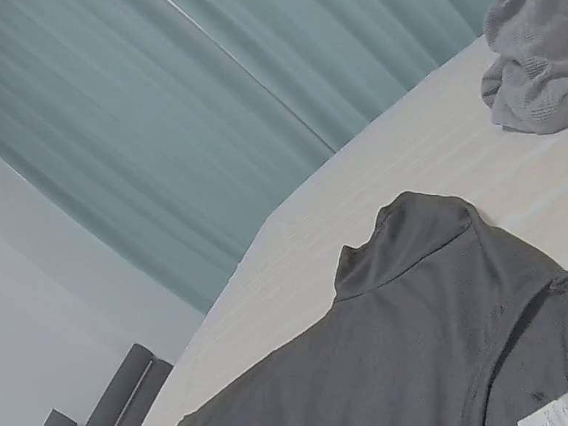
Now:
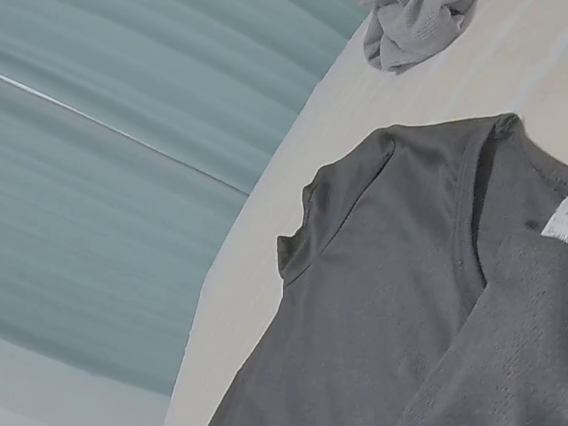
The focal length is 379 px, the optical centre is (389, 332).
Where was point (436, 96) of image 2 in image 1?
[525, 189]
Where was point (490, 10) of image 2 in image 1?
out of view
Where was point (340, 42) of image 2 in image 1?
[467, 37]
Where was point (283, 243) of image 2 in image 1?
[347, 253]
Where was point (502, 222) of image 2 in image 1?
[518, 379]
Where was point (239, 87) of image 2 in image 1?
[356, 46]
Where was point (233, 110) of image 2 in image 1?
[344, 66]
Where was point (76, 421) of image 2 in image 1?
[107, 304]
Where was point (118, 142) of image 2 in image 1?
[225, 61]
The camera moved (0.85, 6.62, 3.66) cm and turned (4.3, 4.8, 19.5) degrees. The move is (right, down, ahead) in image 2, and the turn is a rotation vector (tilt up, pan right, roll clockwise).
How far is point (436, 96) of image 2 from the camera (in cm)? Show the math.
Same point in image 1: (525, 189)
Lens distortion: too large to triangulate
Estimated depth ≈ 27.5 cm
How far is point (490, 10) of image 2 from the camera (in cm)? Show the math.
Same point in image 1: out of view, so can't triangulate
Estimated depth ≈ 26.3 cm
